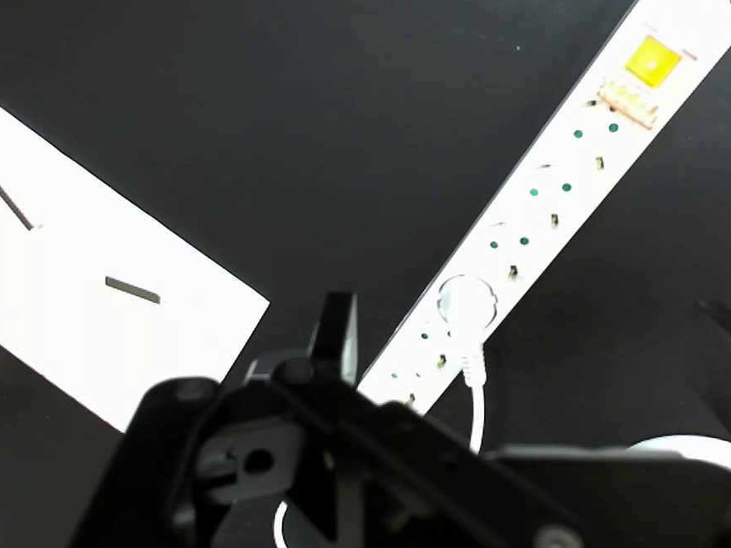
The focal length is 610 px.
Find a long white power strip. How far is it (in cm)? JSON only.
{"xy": [681, 27], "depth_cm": 31.0}
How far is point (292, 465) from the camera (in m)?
0.12
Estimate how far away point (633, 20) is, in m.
0.31
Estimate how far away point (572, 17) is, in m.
0.35
